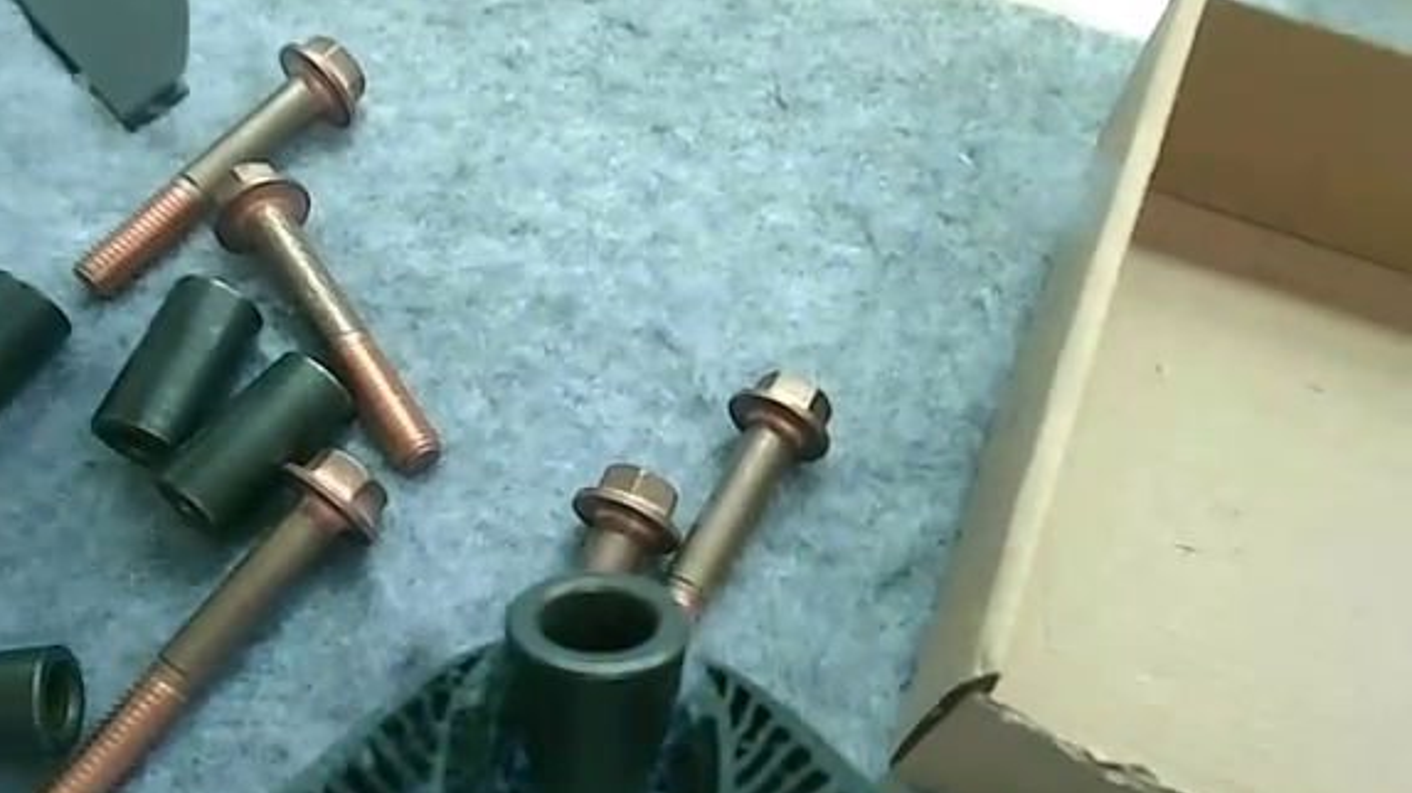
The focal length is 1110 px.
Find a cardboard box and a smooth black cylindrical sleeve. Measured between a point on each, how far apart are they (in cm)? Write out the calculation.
Cardboard box: at (1161, 683), depth ≈ 19.6 cm
Smooth black cylindrical sleeve: at (176, 375), depth ≈ 20.5 cm
Offset in the image plane ≈ 18.5 cm
Depth offset = 20.5 - 19.6 = 0.9 cm
Total distance = √(offset in the image plane² + depth offset²) = √(18.5² + 0.9²) = 18.5 cm
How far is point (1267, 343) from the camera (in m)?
0.233
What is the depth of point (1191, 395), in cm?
22.6
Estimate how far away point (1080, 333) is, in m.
0.169
